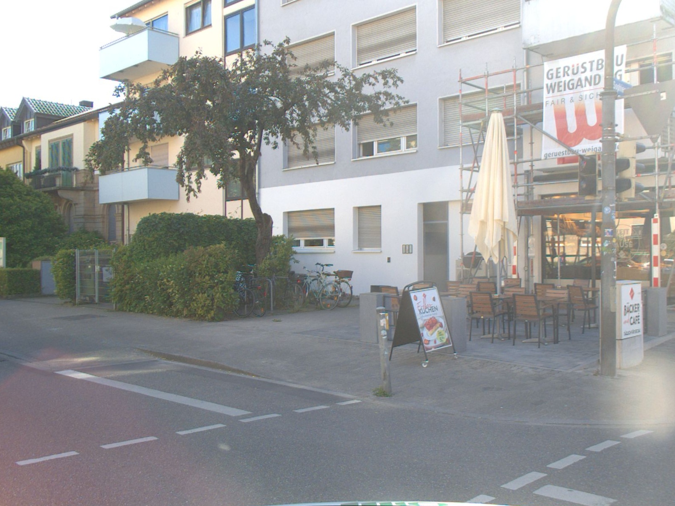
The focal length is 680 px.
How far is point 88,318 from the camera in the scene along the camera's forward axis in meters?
16.6

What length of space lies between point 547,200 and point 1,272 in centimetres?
1842

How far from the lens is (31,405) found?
25.0ft

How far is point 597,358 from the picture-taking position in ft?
32.7

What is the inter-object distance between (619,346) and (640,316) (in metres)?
3.47

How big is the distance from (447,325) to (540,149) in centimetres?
743

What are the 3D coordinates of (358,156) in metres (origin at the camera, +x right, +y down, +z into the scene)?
(0.70, -3.01, 22.32)

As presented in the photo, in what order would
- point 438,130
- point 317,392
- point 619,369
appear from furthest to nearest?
point 438,130 > point 619,369 > point 317,392

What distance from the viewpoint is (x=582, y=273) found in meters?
17.0

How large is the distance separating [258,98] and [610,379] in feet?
34.4

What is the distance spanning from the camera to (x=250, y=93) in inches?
636

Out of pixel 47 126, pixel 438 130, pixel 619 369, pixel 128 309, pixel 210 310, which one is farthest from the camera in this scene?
pixel 47 126

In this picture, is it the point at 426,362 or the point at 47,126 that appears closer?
the point at 426,362

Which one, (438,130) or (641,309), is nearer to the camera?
(641,309)

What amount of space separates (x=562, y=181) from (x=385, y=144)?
793 cm

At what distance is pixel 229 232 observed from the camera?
1965 cm

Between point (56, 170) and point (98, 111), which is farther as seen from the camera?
point (98, 111)

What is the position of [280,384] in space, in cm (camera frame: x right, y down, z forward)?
(-76, 168, 916)

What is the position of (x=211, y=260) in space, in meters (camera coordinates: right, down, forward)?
(-2.86, 0.16, 15.59)

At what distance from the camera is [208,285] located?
15524 mm

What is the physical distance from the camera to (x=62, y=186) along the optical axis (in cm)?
3606

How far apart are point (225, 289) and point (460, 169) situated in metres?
7.63

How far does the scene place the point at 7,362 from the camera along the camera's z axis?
11.1 m
